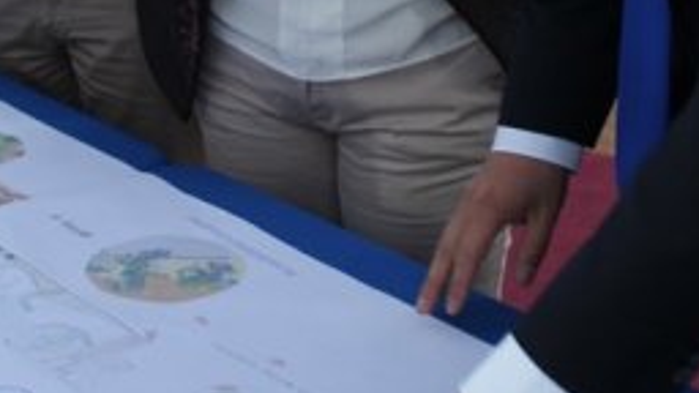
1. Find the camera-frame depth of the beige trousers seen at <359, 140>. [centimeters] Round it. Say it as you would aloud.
two hundred thirty centimetres
